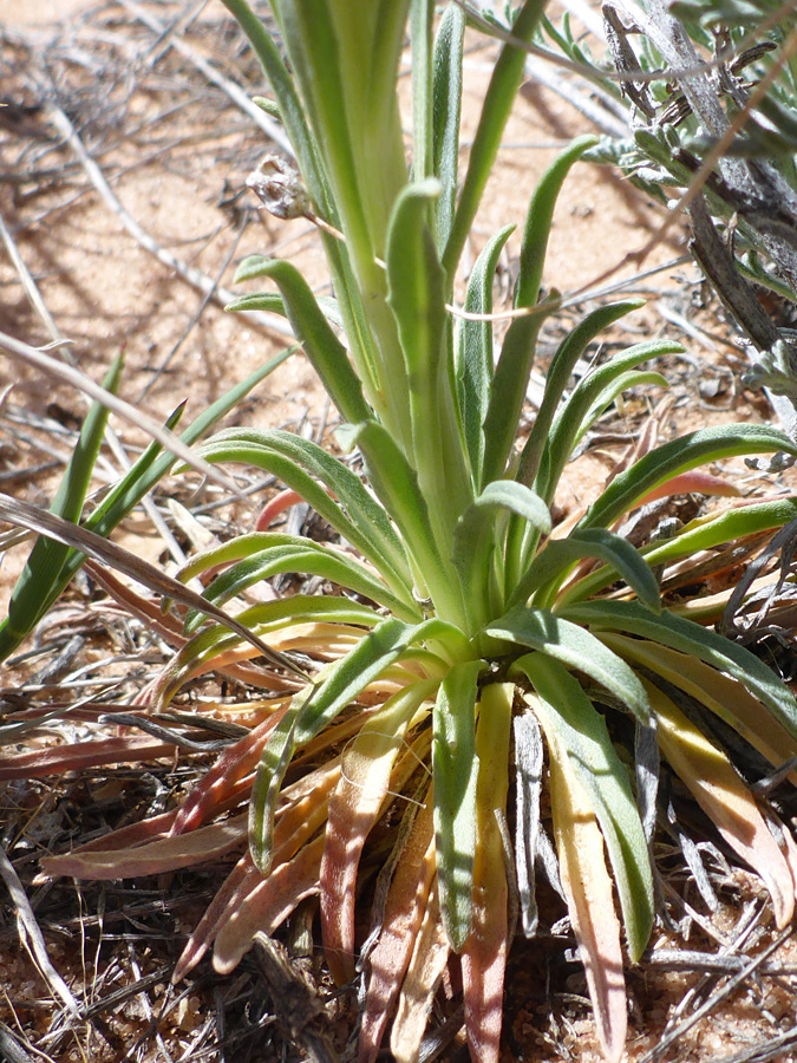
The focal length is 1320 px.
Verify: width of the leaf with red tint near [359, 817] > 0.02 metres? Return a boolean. False
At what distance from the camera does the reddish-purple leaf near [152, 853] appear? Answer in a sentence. The depth is 0.238 metres.
